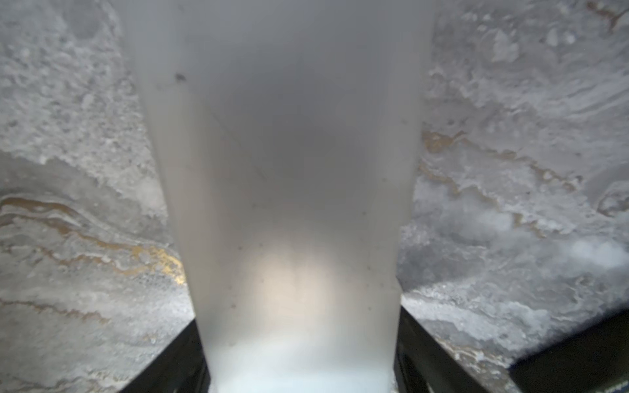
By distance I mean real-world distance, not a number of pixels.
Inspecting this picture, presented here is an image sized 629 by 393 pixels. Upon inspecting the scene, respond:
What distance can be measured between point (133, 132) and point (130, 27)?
31 millimetres

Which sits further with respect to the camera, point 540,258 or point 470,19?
point 540,258

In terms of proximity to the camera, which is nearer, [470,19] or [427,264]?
[470,19]

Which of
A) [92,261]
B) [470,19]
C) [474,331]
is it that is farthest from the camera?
[474,331]

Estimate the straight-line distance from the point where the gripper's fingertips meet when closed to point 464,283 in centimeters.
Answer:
7.5

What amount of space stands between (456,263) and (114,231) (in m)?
0.147

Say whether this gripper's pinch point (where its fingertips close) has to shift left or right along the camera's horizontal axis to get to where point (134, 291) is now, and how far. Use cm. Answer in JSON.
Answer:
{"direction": "left", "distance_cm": 7.7}

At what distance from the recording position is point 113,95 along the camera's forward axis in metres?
0.074

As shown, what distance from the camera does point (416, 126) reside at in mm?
81

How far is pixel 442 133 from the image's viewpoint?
0.269ft

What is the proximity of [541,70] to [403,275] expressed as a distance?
88 millimetres

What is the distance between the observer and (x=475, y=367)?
0.399 feet

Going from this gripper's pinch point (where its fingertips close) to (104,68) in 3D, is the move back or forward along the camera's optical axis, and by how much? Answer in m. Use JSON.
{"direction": "back", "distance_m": 0.024}

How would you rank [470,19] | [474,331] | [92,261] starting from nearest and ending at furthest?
[470,19]
[92,261]
[474,331]

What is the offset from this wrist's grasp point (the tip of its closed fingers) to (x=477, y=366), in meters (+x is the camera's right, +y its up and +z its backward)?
(0.095, -0.039, -0.026)

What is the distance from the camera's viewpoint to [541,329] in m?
0.114

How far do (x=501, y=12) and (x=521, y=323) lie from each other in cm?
13.3

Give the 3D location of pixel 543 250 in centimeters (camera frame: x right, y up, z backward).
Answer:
(10.8, -2.4, -10.0)

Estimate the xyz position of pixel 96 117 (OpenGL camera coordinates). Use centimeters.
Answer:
(-7.3, 2.4, -7.6)

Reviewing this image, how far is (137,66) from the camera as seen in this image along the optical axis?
7.2 centimetres

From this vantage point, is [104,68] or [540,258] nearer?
[104,68]

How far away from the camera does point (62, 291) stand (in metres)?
0.096

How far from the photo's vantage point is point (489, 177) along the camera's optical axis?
0.088 m

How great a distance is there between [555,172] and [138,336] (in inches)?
7.70

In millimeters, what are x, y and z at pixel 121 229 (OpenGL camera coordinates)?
(-75, -14, -89)

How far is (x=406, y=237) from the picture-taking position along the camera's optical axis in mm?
95

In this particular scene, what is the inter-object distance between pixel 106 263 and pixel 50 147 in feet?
0.150
